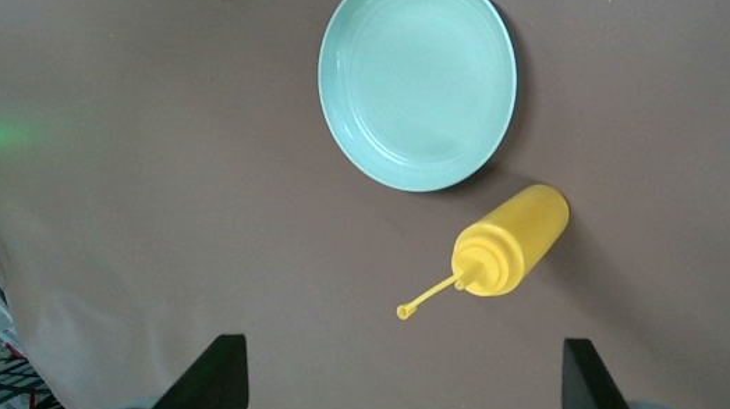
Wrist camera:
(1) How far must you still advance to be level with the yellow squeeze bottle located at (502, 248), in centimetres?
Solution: 16.7
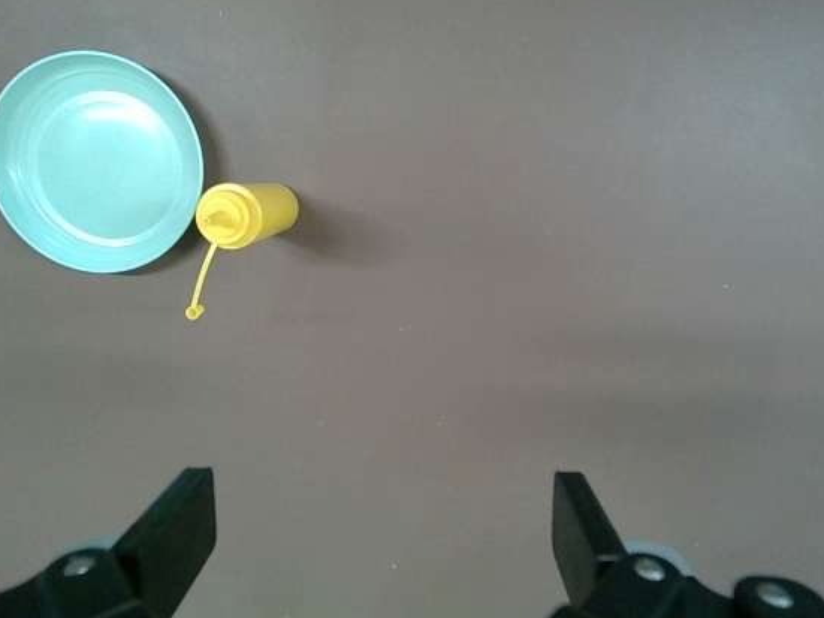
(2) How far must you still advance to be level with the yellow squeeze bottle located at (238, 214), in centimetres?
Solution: 25.7
